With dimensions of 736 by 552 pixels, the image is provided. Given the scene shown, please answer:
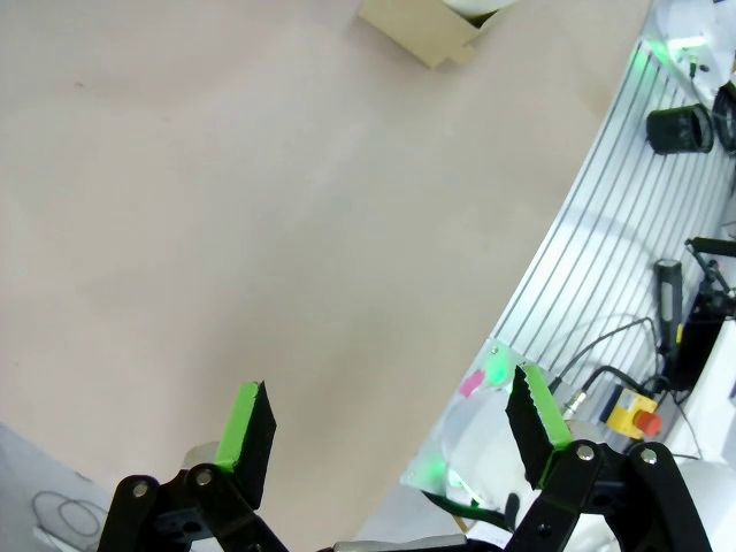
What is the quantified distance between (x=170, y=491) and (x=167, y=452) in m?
0.294

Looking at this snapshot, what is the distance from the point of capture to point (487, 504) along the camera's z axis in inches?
18.21

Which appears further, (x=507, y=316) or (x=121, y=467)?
(x=507, y=316)

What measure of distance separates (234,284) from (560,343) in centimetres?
47.6

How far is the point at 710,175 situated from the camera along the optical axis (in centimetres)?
61.7

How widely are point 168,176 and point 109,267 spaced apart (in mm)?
89

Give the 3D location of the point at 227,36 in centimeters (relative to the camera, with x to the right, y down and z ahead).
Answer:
(-11.5, -20.1, 28.7)

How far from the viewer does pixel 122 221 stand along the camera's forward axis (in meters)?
0.294

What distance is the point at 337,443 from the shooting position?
36.6 cm

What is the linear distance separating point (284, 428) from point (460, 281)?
20.5 centimetres

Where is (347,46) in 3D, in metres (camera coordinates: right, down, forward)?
(-0.017, -0.197, 0.311)

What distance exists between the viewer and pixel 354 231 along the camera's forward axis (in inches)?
13.31

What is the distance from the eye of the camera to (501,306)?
0.382 metres

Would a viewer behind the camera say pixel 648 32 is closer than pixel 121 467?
No

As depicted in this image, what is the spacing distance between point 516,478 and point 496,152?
0.335 metres

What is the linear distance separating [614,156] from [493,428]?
444 millimetres

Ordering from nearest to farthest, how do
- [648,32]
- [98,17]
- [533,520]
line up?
1. [533,520]
2. [98,17]
3. [648,32]

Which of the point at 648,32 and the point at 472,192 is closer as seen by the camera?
the point at 472,192

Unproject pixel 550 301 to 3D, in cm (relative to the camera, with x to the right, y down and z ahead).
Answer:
(26.0, 2.8, 55.7)

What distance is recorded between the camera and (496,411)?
50.1cm

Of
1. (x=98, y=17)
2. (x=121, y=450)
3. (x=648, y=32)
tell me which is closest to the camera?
(x=98, y=17)

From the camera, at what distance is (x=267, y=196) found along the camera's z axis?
12.51 inches

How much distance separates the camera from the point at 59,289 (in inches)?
11.35
